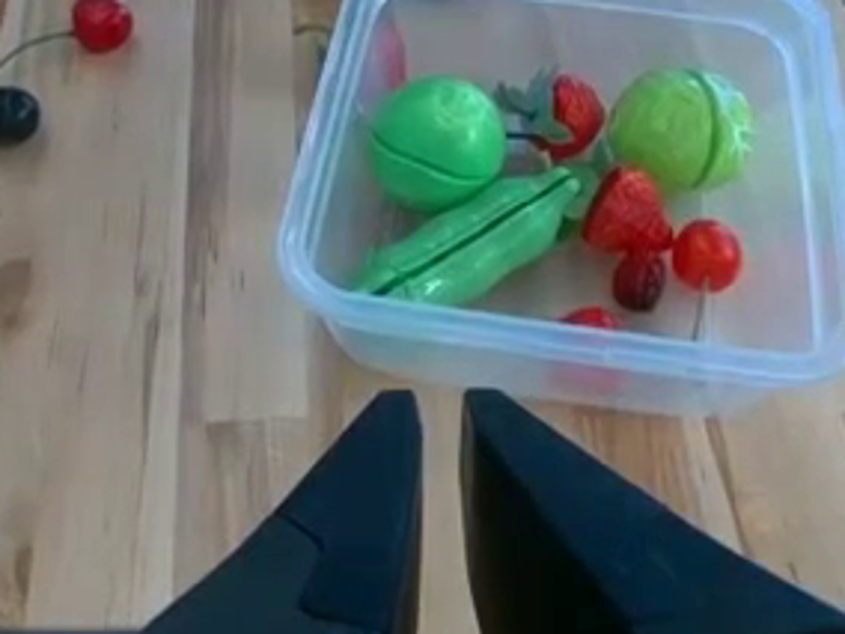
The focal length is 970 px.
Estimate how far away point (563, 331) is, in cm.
29.1
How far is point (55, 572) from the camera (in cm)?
30.0
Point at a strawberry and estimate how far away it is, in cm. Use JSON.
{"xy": [626, 221], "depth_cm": 35.9}
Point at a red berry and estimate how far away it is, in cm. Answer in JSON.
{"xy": [706, 260], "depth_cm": 34.9}
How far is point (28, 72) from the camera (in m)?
0.427
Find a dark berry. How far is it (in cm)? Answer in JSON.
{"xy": [4, 111], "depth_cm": 39.5}
